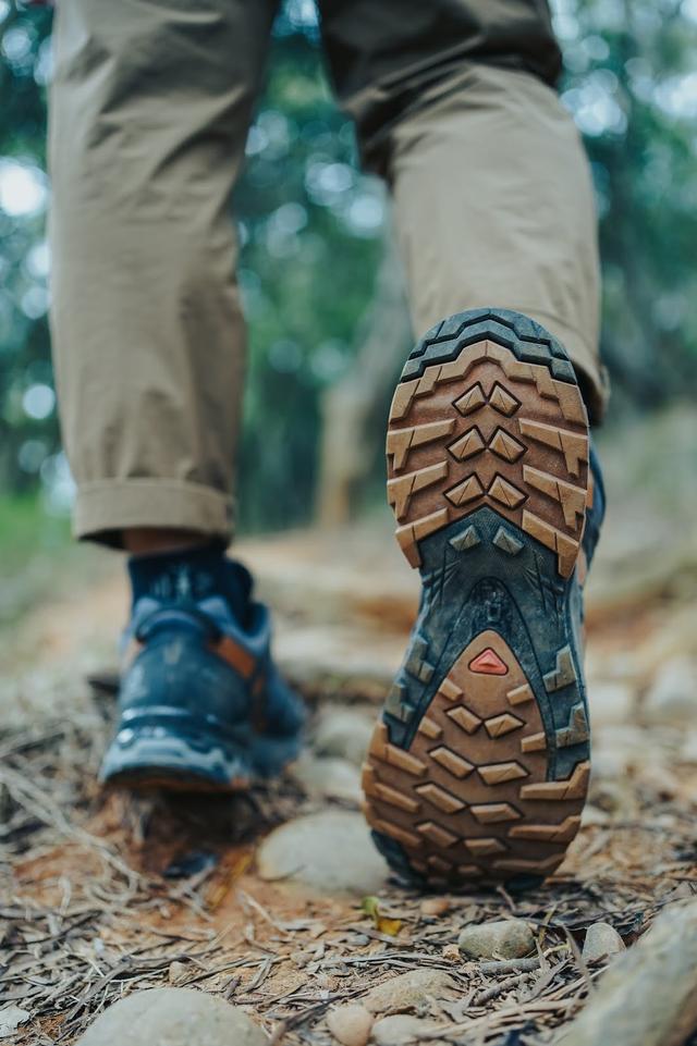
How much jaw opening does the blue shoe upper at pixel [203, 679] require? -> 3.7 inches
between the dark blue sock and the hiking shoe at pixel [489, 610] which is further from camera -> the dark blue sock
depth of the blue shoe upper at pixel [203, 679] -> 33.7 inches
